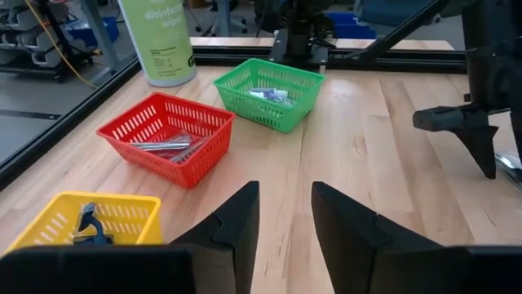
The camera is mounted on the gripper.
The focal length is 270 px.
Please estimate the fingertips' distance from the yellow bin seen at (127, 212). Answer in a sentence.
The separation between the fingertips and the yellow bin seen at (127, 212) measures 21.9 centimeters.
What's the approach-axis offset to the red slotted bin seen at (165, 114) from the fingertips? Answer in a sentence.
Counting only the direction the gripper points, the red slotted bin seen at (165, 114) is ahead of the jaw tips by 31.7 centimeters.
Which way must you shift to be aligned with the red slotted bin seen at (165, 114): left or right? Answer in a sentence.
The red slotted bin seen at (165, 114) lies to the gripper's left.
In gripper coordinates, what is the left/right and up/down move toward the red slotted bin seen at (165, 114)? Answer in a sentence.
The in-plane displacement from the gripper axis to the red slotted bin seen at (165, 114) amounts to 16.6 centimeters left and 3.6 centimeters down.
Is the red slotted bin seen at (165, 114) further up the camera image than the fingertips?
Yes.
